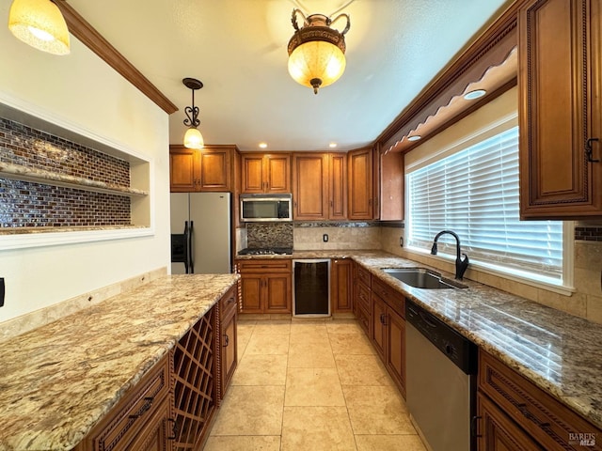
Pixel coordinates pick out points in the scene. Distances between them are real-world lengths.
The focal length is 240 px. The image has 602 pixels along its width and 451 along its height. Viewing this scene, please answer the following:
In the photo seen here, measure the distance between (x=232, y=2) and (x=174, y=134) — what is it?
214cm

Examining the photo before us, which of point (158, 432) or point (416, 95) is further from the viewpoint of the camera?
point (416, 95)

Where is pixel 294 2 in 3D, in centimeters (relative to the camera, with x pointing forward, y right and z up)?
(118, -3, 109)

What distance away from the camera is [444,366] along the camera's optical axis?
1.27m

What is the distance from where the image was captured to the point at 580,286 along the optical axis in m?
1.23

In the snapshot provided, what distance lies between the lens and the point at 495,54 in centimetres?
134

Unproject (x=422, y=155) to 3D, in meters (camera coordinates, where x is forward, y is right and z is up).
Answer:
(2.75, 1.38, 0.79)

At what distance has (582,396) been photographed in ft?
2.24

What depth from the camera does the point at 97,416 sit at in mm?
606

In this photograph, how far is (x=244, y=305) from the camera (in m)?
3.41

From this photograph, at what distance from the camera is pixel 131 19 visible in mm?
1271

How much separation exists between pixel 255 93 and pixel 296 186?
69.5 inches

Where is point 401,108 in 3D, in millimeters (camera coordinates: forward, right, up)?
(2338, 965, 1128)

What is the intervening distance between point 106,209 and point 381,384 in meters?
2.55

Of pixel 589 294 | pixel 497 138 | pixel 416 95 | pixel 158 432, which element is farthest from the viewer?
pixel 416 95

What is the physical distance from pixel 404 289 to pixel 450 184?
128 cm

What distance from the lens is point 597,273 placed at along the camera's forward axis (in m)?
1.17

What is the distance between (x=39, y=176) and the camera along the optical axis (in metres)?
1.08

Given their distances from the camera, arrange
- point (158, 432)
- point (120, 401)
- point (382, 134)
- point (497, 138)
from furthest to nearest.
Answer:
1. point (382, 134)
2. point (497, 138)
3. point (158, 432)
4. point (120, 401)

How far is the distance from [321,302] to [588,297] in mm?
2612

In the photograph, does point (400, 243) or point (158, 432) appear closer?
point (158, 432)

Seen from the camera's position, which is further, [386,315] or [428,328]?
[386,315]

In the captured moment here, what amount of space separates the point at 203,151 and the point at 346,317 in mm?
3091
